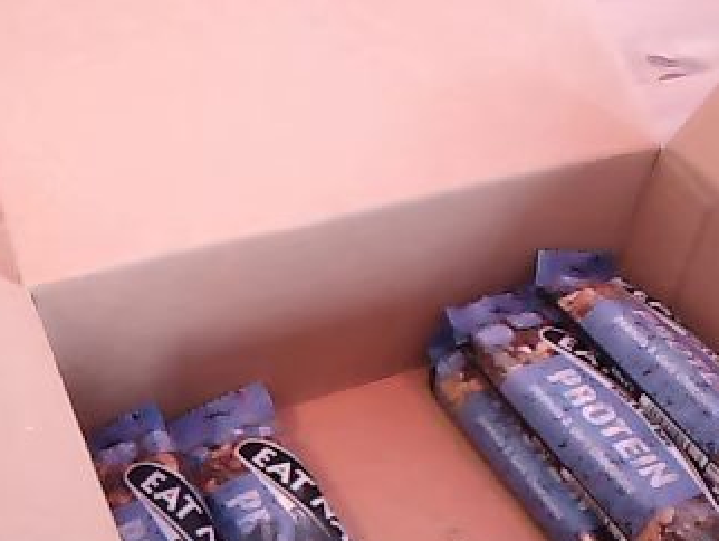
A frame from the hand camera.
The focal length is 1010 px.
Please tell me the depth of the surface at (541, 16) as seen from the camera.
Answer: Somewhere near 38.1 centimeters.
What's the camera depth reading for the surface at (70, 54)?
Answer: It's 32.2 centimeters away.
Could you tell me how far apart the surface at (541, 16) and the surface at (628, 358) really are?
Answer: Around 12.7 centimeters, point to point.
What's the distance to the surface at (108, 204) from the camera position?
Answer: The depth is 30.6 centimeters.
